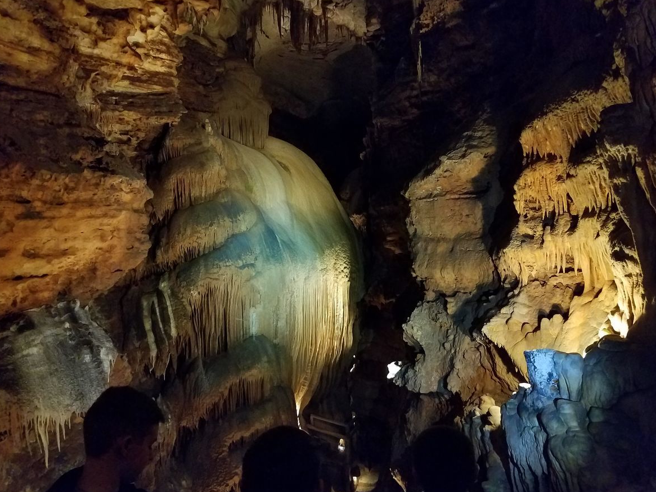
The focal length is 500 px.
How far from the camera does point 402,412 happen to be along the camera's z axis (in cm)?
556

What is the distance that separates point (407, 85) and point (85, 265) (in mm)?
4138

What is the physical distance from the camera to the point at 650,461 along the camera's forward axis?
272 cm

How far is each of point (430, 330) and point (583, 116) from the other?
249 centimetres

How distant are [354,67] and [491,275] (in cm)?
434

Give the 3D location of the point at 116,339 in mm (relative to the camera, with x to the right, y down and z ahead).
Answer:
(-1935, 859, 4629)

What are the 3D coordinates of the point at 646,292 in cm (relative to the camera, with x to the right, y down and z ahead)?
(206, 30, 322)

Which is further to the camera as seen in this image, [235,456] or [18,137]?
[235,456]

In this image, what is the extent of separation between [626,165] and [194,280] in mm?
3762

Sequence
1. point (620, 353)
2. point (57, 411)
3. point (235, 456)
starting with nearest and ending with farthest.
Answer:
point (620, 353) → point (57, 411) → point (235, 456)

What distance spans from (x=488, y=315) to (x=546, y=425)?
1.41 meters

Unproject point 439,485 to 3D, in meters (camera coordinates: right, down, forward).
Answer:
(0.36, 0.76, 1.59)

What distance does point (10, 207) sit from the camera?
356 centimetres

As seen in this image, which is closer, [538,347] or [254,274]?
[538,347]

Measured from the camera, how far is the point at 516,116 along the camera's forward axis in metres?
4.70

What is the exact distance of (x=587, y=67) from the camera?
377cm

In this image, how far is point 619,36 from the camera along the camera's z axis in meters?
3.37

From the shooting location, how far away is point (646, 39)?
3194 mm

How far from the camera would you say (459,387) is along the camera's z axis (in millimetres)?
4969

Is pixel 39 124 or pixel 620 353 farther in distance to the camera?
pixel 39 124

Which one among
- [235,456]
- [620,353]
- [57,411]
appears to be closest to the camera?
[620,353]

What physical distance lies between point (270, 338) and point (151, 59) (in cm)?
309

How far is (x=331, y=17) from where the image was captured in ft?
22.6
